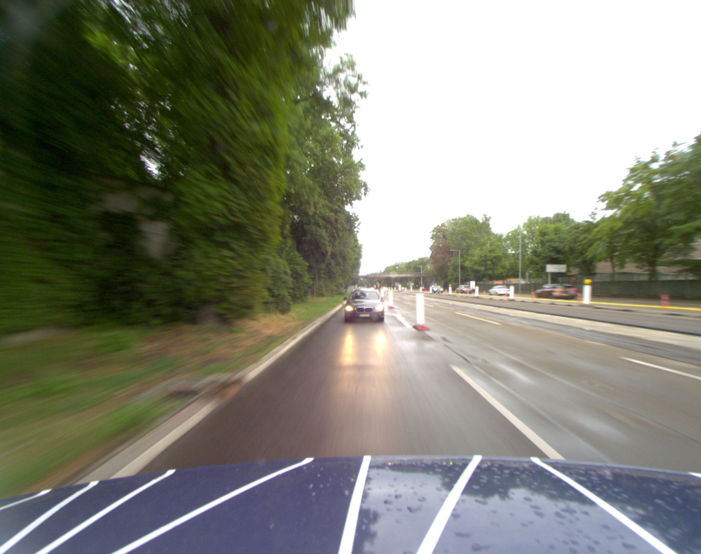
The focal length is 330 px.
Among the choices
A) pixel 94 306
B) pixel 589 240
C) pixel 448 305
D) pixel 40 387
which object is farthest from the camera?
pixel 589 240

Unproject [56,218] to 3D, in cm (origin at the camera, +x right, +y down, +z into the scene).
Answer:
(-587, -116, 699)

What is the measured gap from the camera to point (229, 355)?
23.2 feet

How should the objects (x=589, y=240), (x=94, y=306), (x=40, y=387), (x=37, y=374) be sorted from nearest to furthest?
1. (x=40, y=387)
2. (x=37, y=374)
3. (x=94, y=306)
4. (x=589, y=240)

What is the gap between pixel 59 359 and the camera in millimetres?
5695

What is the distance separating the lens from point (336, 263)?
42081 mm

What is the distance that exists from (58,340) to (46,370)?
264 centimetres

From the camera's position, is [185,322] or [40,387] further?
[185,322]

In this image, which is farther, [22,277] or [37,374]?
[22,277]

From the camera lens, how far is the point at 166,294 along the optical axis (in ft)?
30.2

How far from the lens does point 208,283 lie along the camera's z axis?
27.0ft

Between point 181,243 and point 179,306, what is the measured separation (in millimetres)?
2483

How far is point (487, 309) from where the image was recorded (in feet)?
50.3

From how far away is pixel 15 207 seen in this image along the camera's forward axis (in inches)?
261

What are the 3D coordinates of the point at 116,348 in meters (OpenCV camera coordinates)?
(-4.24, 1.31, 6.15)

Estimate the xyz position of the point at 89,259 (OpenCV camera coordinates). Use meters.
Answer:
(-5.98, -0.39, 7.92)

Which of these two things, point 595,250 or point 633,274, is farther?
point 595,250

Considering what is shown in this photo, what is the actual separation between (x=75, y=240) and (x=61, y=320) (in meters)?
1.77

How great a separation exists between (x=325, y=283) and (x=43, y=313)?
113 ft

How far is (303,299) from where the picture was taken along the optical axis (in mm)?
25850

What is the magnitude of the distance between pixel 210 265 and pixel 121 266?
2.83 m

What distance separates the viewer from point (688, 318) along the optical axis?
9.62 metres

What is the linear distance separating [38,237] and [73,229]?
1.84ft
